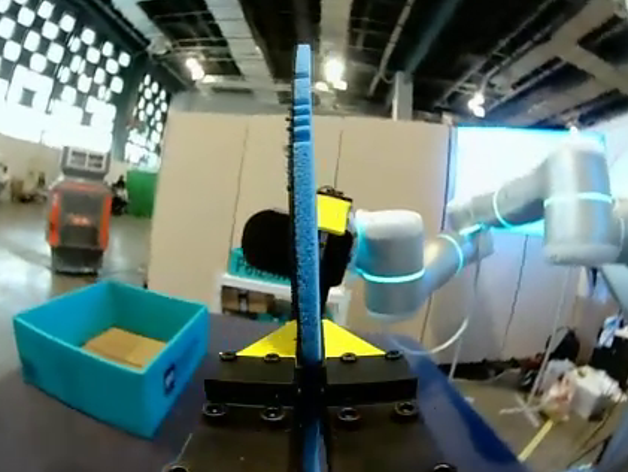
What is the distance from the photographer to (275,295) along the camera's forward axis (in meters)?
1.959

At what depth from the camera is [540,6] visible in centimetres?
329.4

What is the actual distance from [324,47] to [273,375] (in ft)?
24.909

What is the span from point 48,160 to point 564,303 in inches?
374.06

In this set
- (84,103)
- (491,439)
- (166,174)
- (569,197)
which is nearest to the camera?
(569,197)

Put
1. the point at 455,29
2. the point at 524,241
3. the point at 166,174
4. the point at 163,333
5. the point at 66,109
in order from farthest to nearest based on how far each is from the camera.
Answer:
1. the point at 66,109
2. the point at 455,29
3. the point at 166,174
4. the point at 524,241
5. the point at 163,333

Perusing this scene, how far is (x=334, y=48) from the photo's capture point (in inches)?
246.56

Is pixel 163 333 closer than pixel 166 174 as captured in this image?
Yes

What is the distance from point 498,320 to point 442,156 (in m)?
1.403

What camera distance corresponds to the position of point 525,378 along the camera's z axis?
6.344ft

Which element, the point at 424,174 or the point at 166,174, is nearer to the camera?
the point at 424,174

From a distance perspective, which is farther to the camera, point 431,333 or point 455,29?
point 455,29

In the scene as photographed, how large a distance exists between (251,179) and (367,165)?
3.058 ft

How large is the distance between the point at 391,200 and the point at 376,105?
20.777 ft

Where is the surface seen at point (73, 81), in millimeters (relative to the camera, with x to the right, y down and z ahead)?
(-6052, -3650, 5459)

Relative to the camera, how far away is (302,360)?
3.78 inches

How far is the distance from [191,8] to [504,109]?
830.4 centimetres

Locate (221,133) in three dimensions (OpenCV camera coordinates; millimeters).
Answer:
(-785, -851, 2484)

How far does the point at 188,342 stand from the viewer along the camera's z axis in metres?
0.592

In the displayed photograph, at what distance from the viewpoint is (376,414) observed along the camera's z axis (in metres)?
0.074

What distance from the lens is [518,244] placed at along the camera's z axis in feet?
6.922

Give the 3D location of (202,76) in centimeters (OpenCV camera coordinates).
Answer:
(-314.2, -435.3, 757.5)

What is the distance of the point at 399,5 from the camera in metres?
4.705
